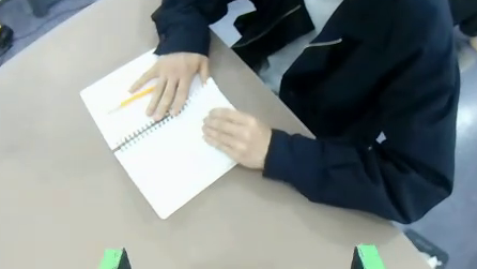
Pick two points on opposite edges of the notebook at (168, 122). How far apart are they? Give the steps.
Actual size ≈ 20.9 cm
Opposite edges: (118, 158), (217, 88)
Size in pixels = sqrt((217 - 118)^2 + (158 - 88)^2) = 121 px
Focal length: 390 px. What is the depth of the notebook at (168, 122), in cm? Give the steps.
Distance from the camera = focal length * actual size / size in pixels = 390 * 20.9 / 121 = 67.4 cm
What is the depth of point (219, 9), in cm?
70.9
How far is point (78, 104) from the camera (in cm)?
63.1
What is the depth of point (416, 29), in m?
0.486
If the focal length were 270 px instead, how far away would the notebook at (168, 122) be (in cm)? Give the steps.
Distance from the camera = focal length * actual size / size in pixels = 270 * 20.9 / 121 = 46.6 cm
